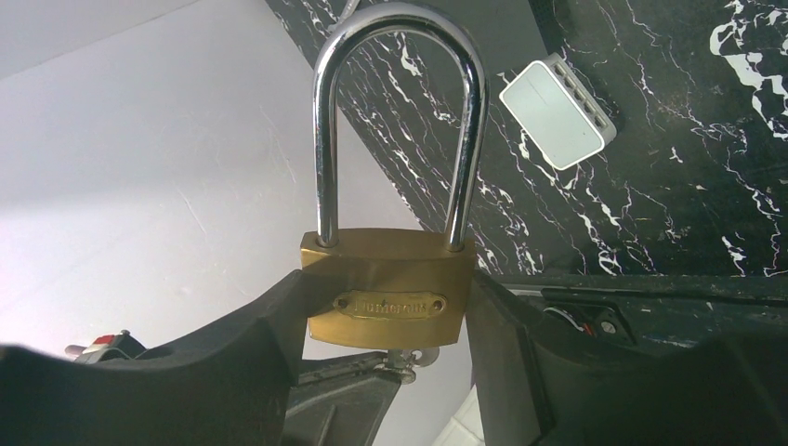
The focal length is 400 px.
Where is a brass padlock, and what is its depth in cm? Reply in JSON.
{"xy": [395, 273], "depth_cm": 12.9}
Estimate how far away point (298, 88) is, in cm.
80.5
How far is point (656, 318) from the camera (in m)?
0.48
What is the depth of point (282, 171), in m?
0.78
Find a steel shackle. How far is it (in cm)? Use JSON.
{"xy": [365, 27], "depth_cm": 9.7}
